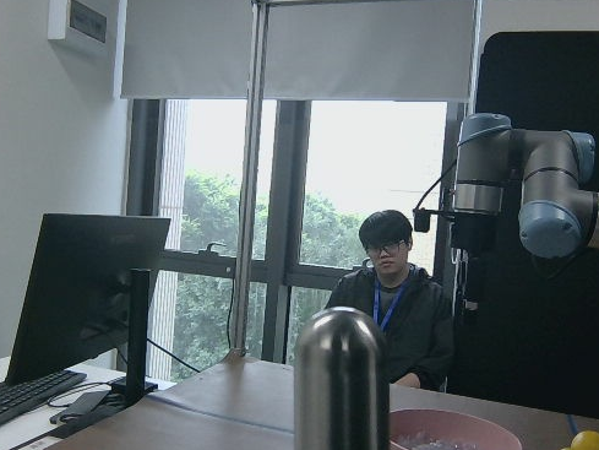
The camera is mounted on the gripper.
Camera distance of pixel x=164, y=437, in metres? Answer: Looks like 0.938m.
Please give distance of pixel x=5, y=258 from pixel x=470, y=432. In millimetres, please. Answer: Straight line: 2049mm.
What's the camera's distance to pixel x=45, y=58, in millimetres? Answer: I'd estimate 2423mm.
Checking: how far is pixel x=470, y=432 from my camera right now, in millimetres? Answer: That's 861mm.
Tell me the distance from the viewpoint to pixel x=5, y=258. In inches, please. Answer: Roughly 90.6in.
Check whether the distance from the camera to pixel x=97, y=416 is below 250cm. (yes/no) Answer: yes
